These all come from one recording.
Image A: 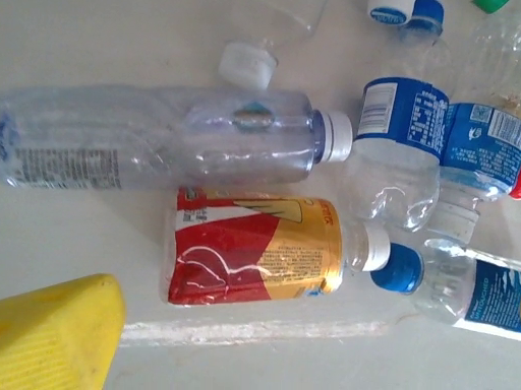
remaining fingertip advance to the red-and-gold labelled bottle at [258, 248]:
8.9 centimeters
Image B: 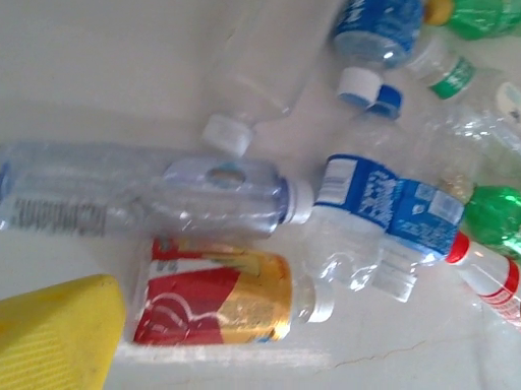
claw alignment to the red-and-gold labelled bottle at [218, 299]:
left by 5.8 centimeters, down by 10.6 centimeters
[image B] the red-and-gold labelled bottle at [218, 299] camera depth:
22.8 centimeters
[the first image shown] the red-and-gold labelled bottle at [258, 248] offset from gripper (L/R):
left by 3.0 centimeters
